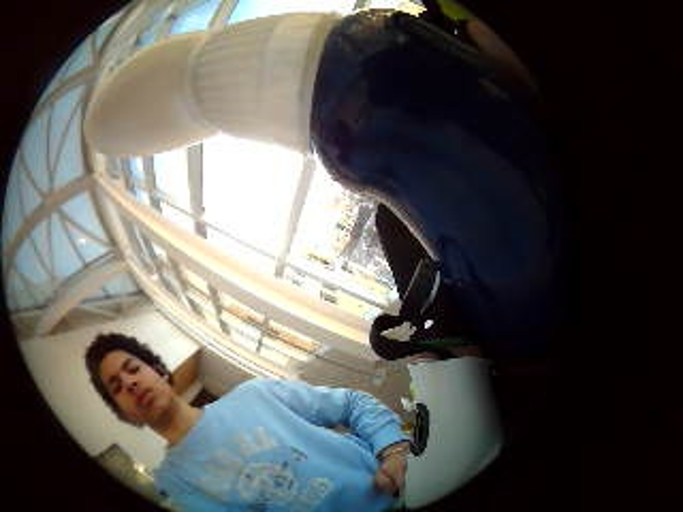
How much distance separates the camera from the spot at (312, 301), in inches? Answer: 51.7 in.
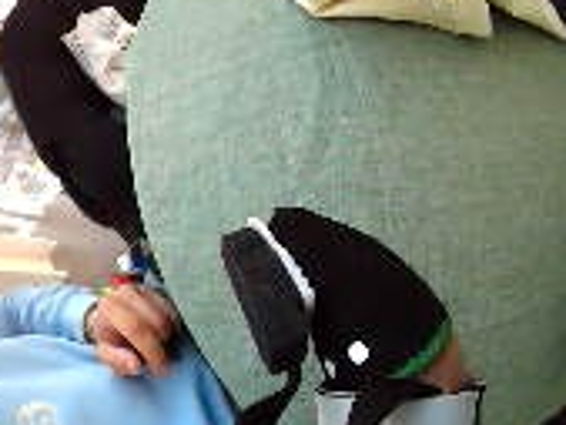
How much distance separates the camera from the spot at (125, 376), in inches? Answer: 7.6 in.
